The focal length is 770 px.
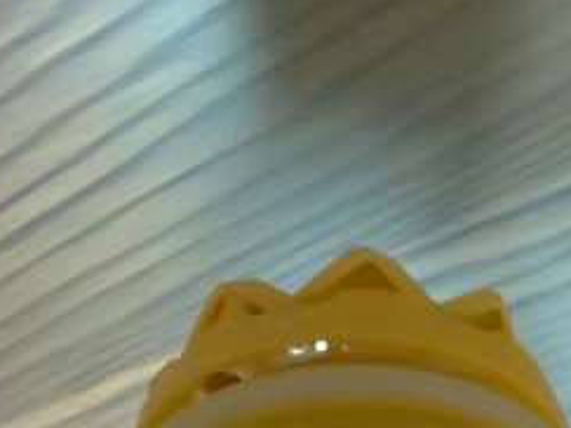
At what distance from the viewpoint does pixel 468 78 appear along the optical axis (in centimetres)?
18.5

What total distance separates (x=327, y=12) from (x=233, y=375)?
0.393 feet

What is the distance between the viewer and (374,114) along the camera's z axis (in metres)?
0.190

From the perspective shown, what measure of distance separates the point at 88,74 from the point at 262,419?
0.138m

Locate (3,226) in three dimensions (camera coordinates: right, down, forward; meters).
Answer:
(-0.075, 0.004, 0.212)

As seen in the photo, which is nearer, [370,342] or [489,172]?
[370,342]

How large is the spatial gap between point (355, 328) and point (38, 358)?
17.5cm

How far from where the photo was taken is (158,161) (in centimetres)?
20.0

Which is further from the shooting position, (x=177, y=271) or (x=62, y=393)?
(x=62, y=393)

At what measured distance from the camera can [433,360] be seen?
7.6cm

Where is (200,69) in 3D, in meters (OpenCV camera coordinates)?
(-0.020, -0.035, 0.189)

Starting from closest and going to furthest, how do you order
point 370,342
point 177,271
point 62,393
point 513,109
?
1. point 370,342
2. point 513,109
3. point 177,271
4. point 62,393

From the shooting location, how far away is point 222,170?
0.656 ft

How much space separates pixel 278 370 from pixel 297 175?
0.125 metres

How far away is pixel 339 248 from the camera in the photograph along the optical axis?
0.681 feet

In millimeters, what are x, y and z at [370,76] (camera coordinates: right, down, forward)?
(21, -34, 186)

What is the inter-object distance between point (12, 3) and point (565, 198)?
145 millimetres

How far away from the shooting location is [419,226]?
203mm

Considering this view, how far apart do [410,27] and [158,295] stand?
0.331ft

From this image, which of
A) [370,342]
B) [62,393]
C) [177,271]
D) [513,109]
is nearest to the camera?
[370,342]

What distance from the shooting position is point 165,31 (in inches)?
7.29

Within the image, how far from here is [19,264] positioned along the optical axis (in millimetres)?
217

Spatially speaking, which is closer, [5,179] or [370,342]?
[370,342]
